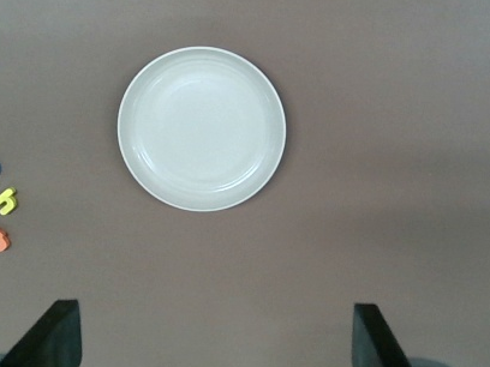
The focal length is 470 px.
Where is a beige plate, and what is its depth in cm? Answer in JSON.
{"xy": [202, 127], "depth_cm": 56.9}
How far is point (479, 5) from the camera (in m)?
0.541
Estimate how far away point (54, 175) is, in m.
0.588
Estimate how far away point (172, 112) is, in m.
0.564
